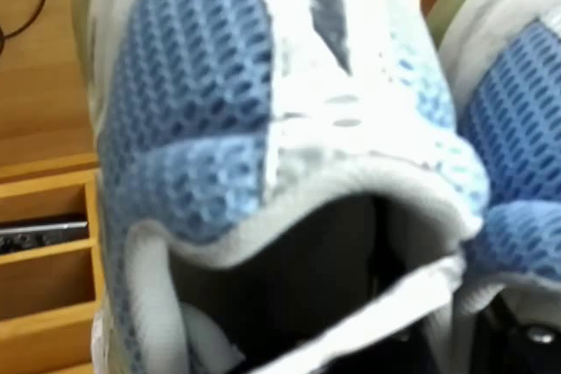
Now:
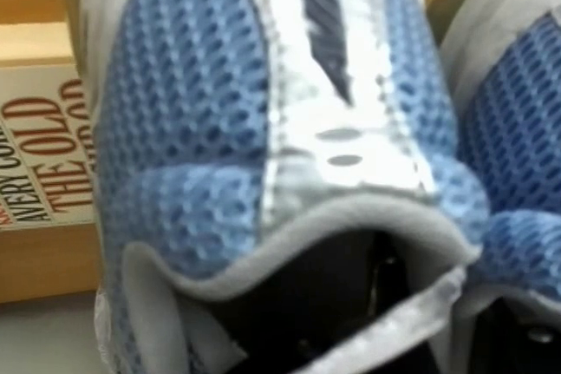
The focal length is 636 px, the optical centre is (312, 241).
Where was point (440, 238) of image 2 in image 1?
moved
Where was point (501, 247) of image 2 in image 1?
moved
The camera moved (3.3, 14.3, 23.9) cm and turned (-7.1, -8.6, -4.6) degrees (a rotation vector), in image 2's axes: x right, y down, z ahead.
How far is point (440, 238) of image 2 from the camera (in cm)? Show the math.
Same point in image 1: it moved, so can't triangulate
Depth ≈ 9.9 cm
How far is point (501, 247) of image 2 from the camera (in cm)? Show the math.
Same point in image 1: it moved, so can't triangulate
Depth ≈ 11.7 cm
